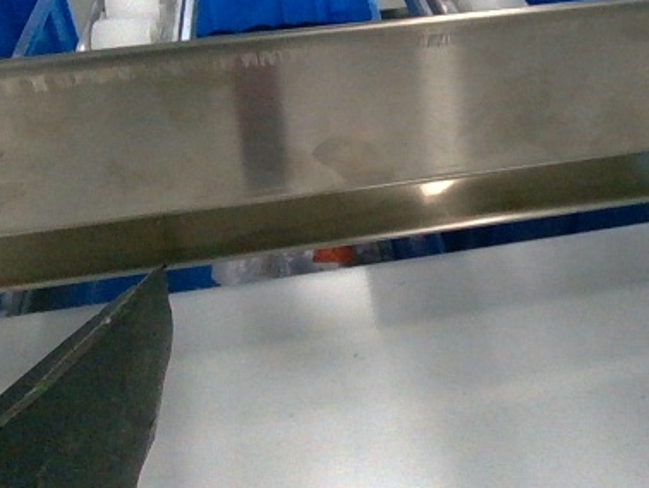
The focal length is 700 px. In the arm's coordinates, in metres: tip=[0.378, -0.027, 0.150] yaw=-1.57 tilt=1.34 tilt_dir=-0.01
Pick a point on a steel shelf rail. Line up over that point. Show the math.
Steel shelf rail: pixel (373, 140)
Spot straight below the gripper: below the image
Error right in the image ~ -0.012 m
Error up in the image ~ 0.117 m
Image right, in the arm's axes = (cos(yaw), sin(yaw)) = (cos(-1.57), sin(-1.57)) = (0.001, -1.000)
Image up, in the arm's axes = (-sin(yaw), cos(yaw)) = (1.000, 0.001)
Move = error right * image right + error up * image up = -0.012 * (0.001, -1.000) + 0.117 * (1.000, 0.001) = (0.117, 0.012) m
New position = tip + move = (0.378, -0.027) + (0.117, 0.012) = (0.495, -0.015) m
Length of the move = sqrt(0.117**2 + 0.012**2) = 0.118 m
Lined up before the move (within 0.02 m)? 0.118 >= 0.02, so no
